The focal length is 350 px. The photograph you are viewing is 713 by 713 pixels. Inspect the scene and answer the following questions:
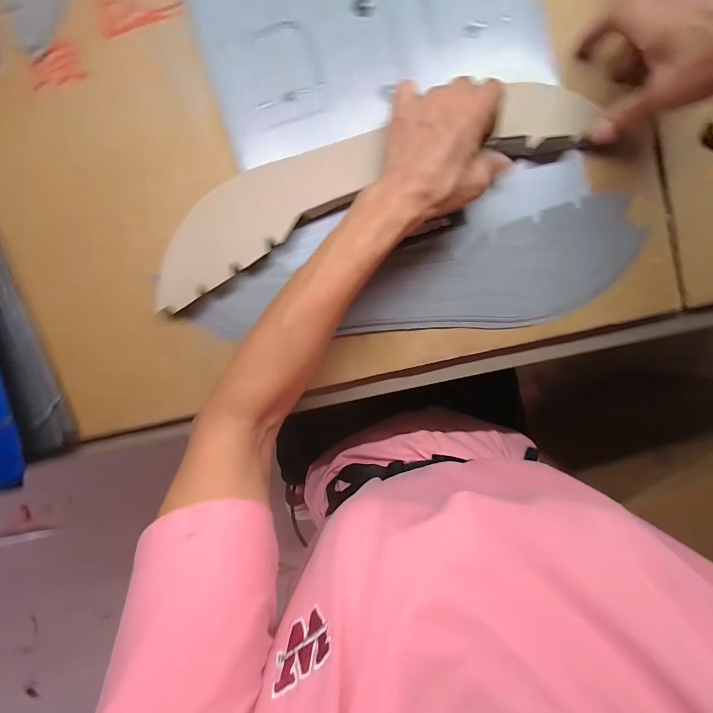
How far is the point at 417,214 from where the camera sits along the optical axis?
24.0 cm

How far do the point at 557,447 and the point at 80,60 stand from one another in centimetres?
122.1

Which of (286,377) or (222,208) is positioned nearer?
(286,377)

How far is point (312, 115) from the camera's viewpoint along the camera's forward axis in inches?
11.79

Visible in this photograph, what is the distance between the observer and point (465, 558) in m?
0.199

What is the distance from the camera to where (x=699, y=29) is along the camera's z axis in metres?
0.207

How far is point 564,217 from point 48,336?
481 millimetres

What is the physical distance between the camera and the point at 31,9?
11.90 inches

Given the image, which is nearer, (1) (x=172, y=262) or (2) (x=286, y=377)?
(2) (x=286, y=377)

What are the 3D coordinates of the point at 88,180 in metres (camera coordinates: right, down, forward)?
(-0.236, -0.155, 0.304)

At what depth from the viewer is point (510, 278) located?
12.01 inches

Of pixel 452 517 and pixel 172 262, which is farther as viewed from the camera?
pixel 172 262

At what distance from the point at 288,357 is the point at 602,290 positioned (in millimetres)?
277

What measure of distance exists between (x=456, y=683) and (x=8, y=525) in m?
1.616

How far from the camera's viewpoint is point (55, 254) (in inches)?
12.36

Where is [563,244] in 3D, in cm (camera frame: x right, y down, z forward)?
(18.0, -9.8, 30.1)

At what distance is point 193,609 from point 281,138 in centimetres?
33.7

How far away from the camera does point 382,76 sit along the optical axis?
0.294 m

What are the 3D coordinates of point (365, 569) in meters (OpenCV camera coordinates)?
(0.005, 0.119, 0.193)

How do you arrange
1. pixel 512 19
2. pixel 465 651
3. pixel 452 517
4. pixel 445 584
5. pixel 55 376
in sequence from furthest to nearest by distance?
pixel 55 376, pixel 512 19, pixel 452 517, pixel 445 584, pixel 465 651

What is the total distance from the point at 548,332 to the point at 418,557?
0.726 feet

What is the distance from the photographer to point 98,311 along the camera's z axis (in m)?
0.320

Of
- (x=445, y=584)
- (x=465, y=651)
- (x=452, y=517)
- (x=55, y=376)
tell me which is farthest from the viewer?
(x=55, y=376)
